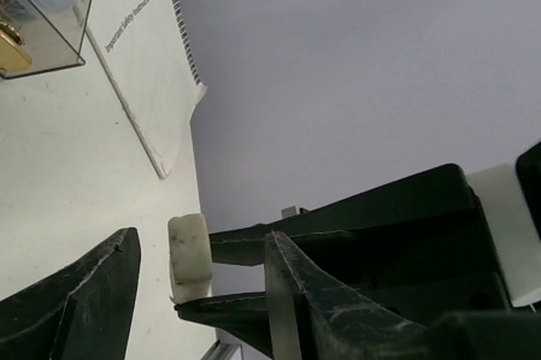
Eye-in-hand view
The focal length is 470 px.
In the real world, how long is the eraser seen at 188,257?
About 3.1 cm.
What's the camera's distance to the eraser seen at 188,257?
About 17.0 cm.
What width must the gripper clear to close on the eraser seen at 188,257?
About 1.5 cm.
